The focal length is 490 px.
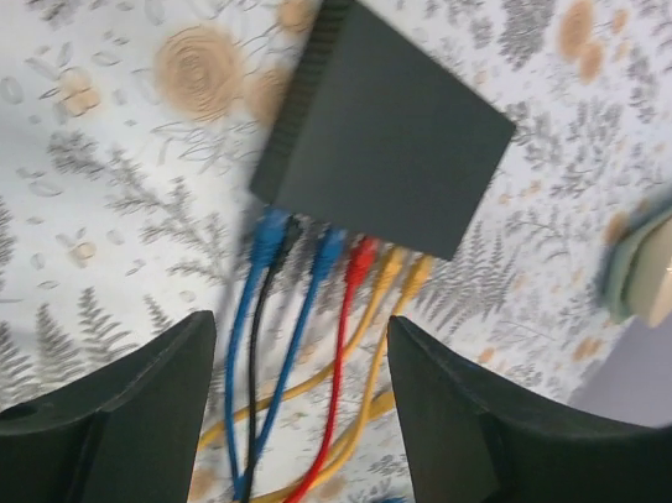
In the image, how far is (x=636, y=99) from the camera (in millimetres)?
460

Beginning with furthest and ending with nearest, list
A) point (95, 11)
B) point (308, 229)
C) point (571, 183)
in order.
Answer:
point (571, 183)
point (308, 229)
point (95, 11)

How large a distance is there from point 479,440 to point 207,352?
0.297 feet

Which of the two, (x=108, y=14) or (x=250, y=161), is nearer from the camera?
(x=108, y=14)

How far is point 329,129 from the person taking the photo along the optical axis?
0.233 metres

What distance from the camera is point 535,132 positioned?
383 millimetres

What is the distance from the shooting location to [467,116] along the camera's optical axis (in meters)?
0.288

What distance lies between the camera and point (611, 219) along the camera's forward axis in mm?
532

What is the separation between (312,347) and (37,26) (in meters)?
0.232

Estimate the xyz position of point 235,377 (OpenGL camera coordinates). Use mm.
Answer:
(-61, -77, -291)

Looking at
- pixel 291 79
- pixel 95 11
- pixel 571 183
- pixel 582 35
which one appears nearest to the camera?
pixel 95 11

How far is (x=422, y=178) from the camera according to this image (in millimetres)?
286

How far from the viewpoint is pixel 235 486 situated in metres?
0.308

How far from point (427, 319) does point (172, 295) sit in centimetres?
22.0

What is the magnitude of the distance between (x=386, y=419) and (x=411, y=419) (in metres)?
0.319

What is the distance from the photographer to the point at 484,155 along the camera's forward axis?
1.024ft

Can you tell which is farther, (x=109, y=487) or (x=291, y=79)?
(x=291, y=79)

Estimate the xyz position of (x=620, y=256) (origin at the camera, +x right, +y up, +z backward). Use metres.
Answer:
(0.315, -0.006, -0.556)

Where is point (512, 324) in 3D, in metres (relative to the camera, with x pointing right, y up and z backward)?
(0.175, -0.073, -0.491)

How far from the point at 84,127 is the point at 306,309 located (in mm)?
151

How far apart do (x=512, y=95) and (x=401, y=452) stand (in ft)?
1.072

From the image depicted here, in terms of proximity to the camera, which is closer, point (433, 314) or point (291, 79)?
point (291, 79)

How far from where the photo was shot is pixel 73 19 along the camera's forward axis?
17.4cm
